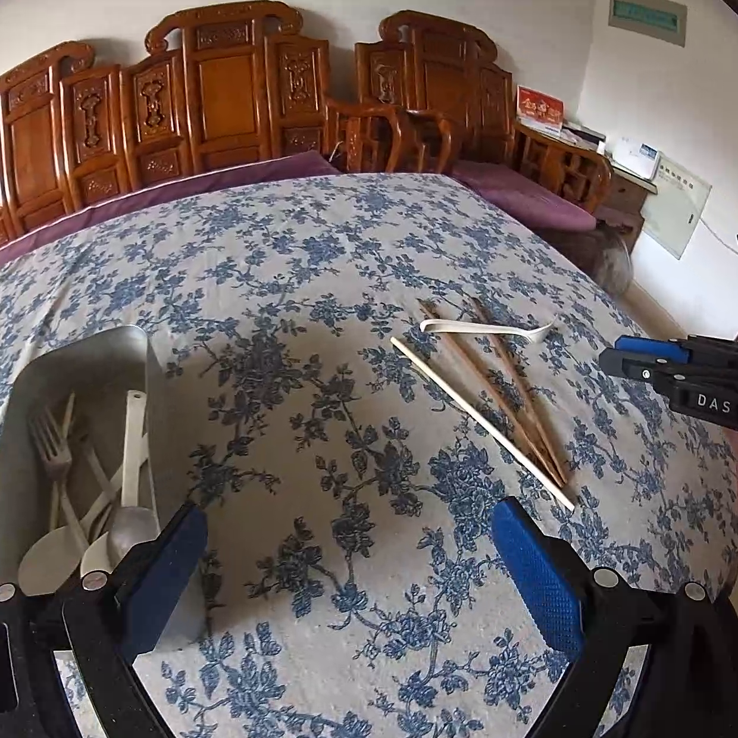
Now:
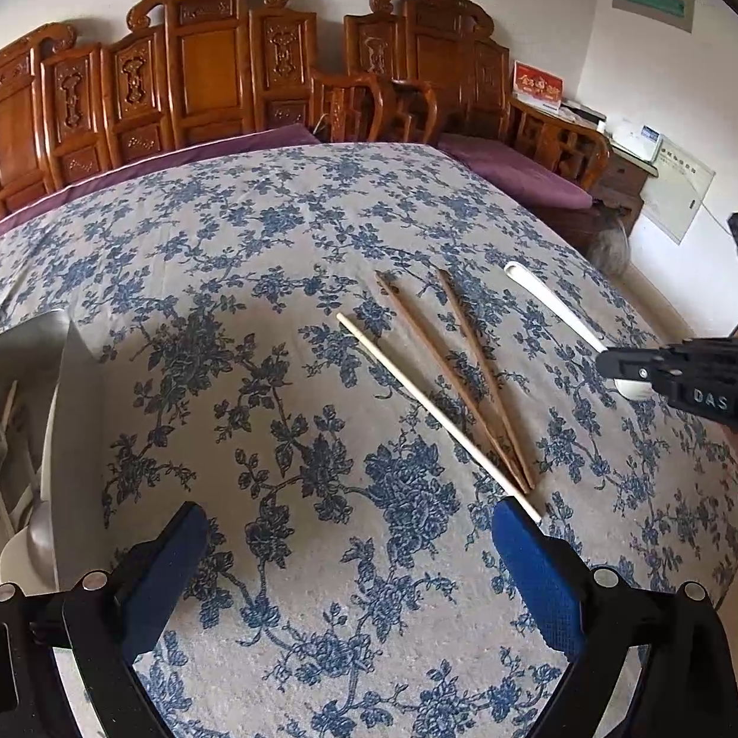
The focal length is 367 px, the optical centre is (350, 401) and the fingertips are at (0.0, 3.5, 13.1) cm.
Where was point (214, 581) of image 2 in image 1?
[305, 573]
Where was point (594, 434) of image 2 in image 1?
[612, 437]
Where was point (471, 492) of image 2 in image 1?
[517, 487]
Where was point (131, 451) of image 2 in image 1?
[211, 460]
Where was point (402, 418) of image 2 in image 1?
[455, 427]
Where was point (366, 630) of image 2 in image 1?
[442, 606]
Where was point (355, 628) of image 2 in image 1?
[432, 605]
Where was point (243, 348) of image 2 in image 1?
[310, 367]
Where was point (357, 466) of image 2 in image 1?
[423, 468]
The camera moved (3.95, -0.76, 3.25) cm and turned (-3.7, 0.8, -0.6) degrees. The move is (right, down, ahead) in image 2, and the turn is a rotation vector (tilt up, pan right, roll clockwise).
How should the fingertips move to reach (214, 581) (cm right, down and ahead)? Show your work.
Same point in image 1: (305, 573)
Lens distortion: too large to triangulate
Depth by eye ≈ 15.8 cm
Right of the camera ≈ -6.8 cm
Down from the camera ≈ 9.0 cm
From the fingertips = (right, down, depth) - fingertips = (-6.8, 9.0, 15.8) - (0.0, 3.5, 13.1) = (-6.8, 5.5, 2.7) cm
Between the fingers? no
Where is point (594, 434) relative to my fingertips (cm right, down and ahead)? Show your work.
Same point in image 1: (612, 437)
Lens distortion: too large to triangulate
Depth by eye ≈ 22.5 cm
Right of the camera ≈ 17.9 cm
Down from the camera ≈ 2.4 cm
From the fingertips = (right, down, depth) - fingertips = (17.9, 2.4, 22.5) - (0.0, 3.5, 13.1) = (17.9, -1.1, 9.4) cm
Between the fingers? no
